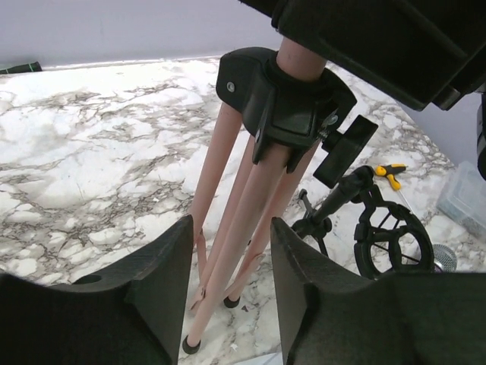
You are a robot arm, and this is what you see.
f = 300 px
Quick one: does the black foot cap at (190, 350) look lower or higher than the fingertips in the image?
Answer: lower
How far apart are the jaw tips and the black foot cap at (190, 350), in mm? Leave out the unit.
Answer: 257
